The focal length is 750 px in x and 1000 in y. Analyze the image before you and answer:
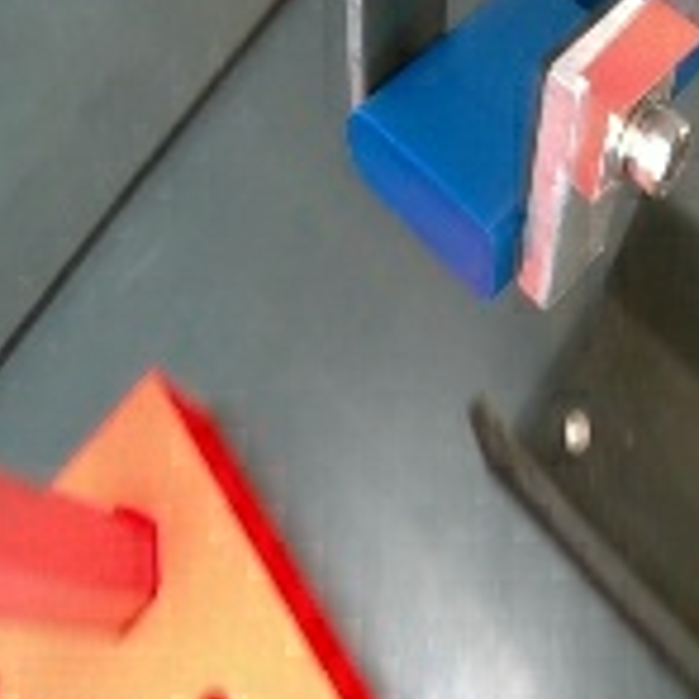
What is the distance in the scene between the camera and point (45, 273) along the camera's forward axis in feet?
1.251

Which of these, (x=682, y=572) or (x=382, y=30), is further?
(x=682, y=572)

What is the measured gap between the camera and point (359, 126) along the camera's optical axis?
5.78 inches

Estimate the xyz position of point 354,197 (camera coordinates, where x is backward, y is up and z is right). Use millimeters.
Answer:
(-360, 55, 3)

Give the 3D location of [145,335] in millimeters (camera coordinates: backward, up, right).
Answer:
(-372, 6, -98)

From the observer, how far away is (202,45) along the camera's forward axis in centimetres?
38.3

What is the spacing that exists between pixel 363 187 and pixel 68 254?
0.149 meters

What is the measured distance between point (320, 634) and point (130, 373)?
0.466 ft

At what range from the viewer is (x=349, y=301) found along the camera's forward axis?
347 mm

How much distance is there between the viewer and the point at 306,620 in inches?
11.20

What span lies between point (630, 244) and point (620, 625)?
0.114m

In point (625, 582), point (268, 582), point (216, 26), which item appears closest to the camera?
point (625, 582)

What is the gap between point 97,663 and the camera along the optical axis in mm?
285

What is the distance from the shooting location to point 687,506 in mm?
280

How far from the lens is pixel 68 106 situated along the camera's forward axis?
0.369 meters

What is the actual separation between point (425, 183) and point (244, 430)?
0.221m

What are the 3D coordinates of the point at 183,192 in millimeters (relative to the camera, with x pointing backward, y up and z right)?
(-386, 60, -83)

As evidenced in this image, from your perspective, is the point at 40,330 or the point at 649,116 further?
the point at 40,330

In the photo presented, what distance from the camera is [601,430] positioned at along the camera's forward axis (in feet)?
0.971

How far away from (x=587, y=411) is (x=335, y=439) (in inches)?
4.31

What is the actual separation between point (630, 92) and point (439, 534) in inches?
8.89

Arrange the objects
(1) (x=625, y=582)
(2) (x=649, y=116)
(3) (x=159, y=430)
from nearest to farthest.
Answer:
1. (2) (x=649, y=116)
2. (1) (x=625, y=582)
3. (3) (x=159, y=430)
